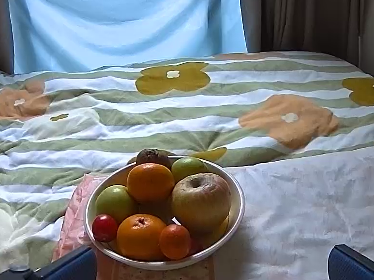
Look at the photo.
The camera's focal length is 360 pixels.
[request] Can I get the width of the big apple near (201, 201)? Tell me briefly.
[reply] The span of the big apple near (201, 201) from edge to edge is 7.1 cm.
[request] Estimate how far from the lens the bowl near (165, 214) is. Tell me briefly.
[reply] The estimated depth of the bowl near (165, 214) from the camera is 43.5 cm.
